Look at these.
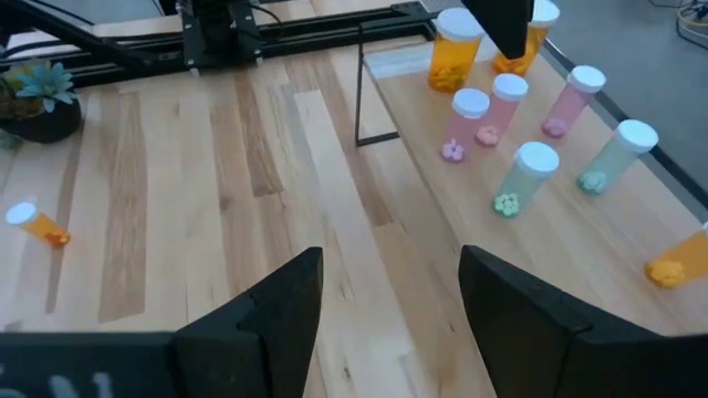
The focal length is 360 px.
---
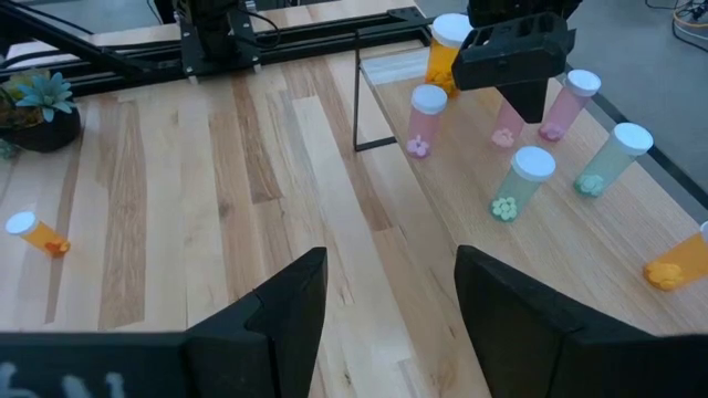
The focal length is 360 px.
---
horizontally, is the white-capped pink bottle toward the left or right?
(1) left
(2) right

(2)

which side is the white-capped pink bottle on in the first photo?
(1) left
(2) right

(2)

